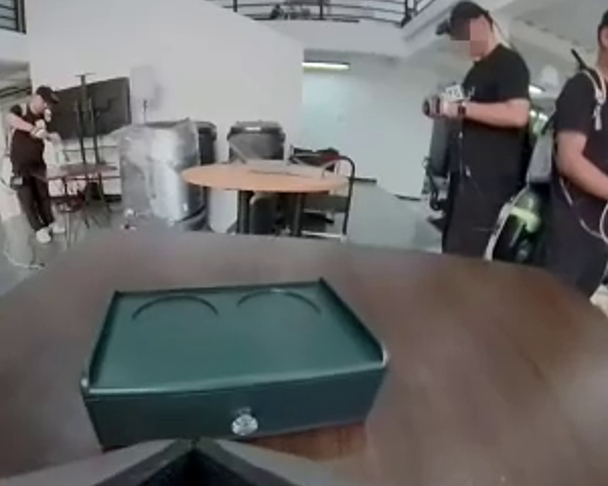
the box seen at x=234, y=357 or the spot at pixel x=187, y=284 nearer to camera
the box seen at x=234, y=357

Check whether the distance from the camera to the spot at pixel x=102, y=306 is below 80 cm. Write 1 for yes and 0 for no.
1

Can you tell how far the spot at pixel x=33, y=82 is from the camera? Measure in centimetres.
about 334.0 cm

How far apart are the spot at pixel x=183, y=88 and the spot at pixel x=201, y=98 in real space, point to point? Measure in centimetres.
about 28.3 cm

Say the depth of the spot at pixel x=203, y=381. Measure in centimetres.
about 20.3 cm

